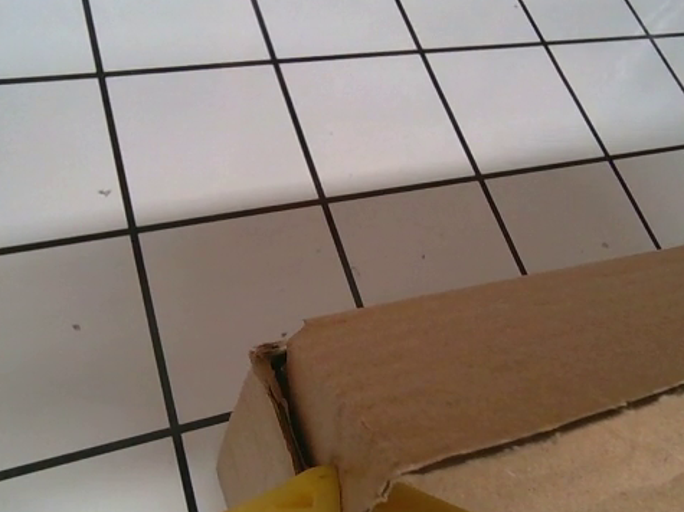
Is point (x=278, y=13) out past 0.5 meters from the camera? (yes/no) no
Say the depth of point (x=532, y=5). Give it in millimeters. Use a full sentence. Point (x=532, y=5) lies at roughly 434 millimeters from the camera.
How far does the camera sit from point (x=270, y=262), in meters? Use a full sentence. The z-distance from the camera to point (x=270, y=262) is 0.287 meters.
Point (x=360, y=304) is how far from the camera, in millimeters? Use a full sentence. The distance from the camera to point (x=360, y=304) is 288 millimeters.
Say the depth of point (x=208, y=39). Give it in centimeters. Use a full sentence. Point (x=208, y=39) is at a depth of 34.5 centimeters.
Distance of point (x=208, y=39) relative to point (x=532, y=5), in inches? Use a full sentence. Measured point to point, point (x=532, y=5) and point (x=208, y=39) are 9.6 inches apart.
